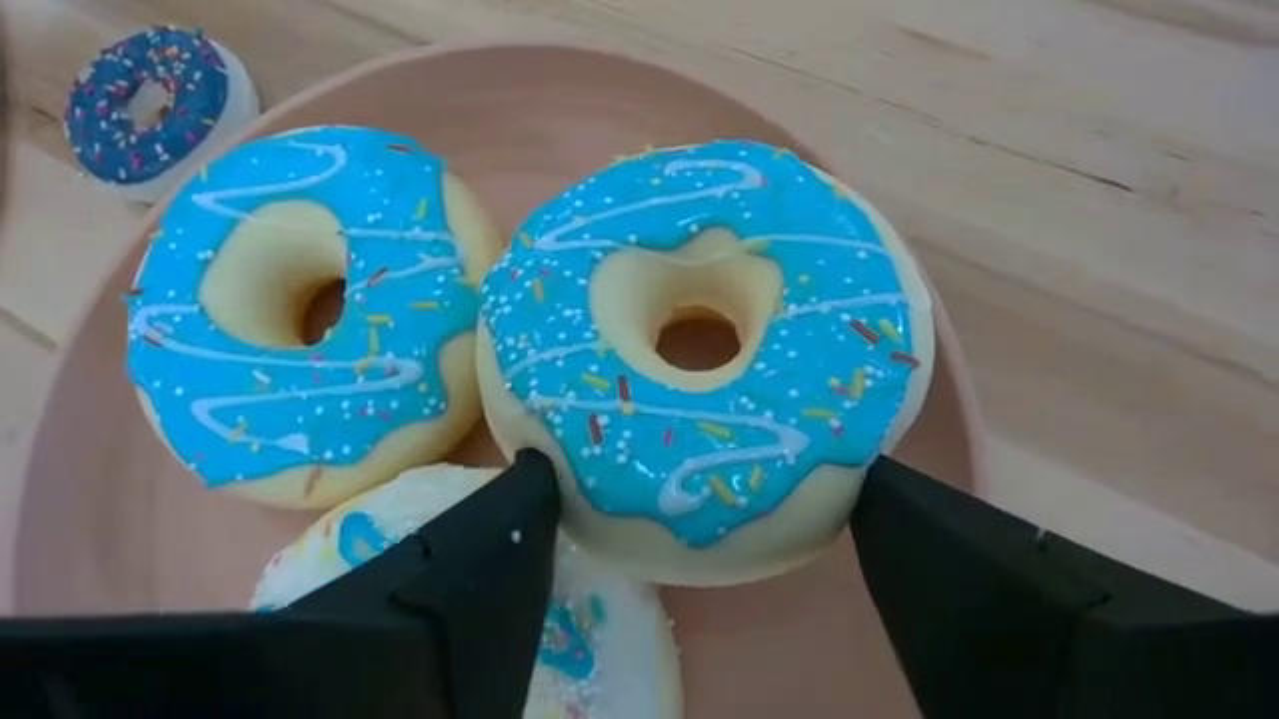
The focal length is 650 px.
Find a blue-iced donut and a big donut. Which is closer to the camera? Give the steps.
Blue-iced donut: pixel (166, 62), depth ≈ 17.1 cm
Big donut: pixel (712, 458), depth ≈ 9.4 cm
Compare the depths: 9.4 < 17.1
Answer: big donut
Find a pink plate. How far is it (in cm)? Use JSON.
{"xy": [134, 542], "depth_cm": 15.8}
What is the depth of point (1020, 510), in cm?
13.5
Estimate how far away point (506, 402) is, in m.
0.10
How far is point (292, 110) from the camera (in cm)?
16.2
